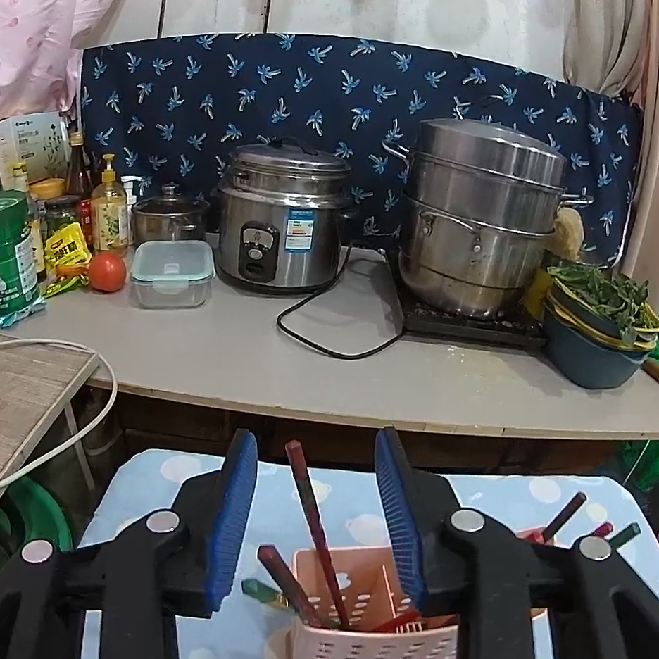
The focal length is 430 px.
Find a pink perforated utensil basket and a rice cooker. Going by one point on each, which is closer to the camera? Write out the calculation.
Pink perforated utensil basket: at (374, 651), depth ≈ 20.8 cm
Rice cooker: at (282, 222), depth ≈ 72.5 cm
Compare the depths: 20.8 < 72.5
Answer: pink perforated utensil basket
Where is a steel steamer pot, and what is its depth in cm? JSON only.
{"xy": [483, 222], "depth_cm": 62.5}
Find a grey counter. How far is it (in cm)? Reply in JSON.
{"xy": [384, 377], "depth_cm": 61.3}
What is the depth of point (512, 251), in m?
0.644
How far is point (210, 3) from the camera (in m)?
0.854
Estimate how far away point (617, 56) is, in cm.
72.8
